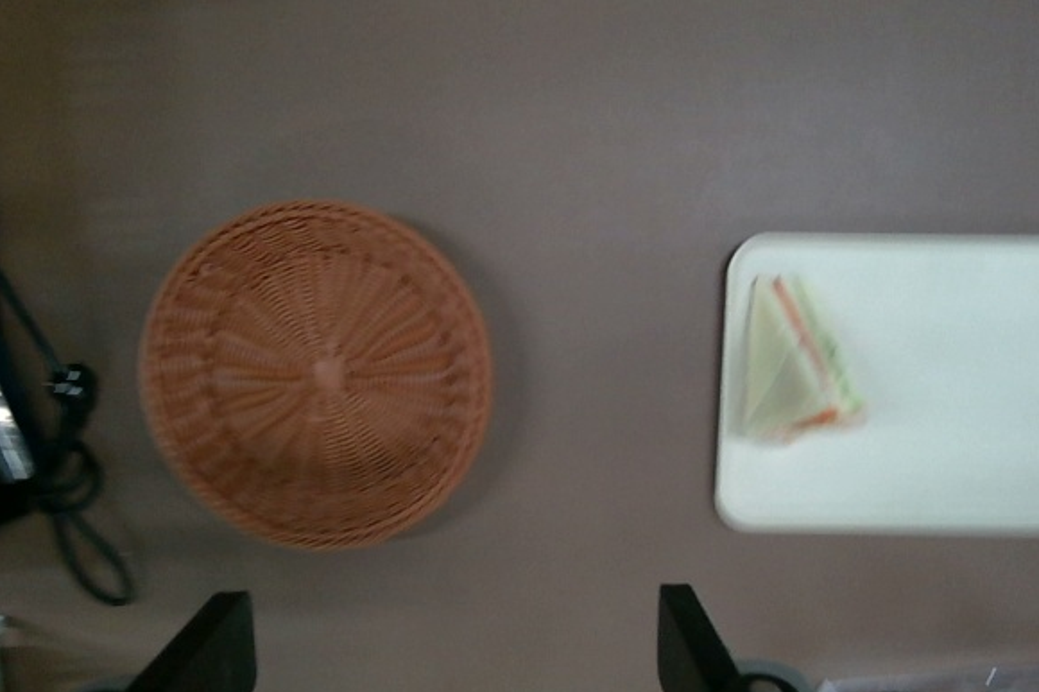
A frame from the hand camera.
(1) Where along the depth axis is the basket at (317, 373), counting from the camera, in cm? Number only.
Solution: 61.7
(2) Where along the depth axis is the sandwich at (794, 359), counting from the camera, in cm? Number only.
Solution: 62.4
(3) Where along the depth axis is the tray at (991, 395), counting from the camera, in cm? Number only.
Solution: 62.8
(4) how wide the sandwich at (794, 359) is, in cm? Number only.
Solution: 8.6
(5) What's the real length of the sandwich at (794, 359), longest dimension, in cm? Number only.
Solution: 13.5
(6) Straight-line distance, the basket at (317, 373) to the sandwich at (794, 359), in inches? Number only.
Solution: 16.8
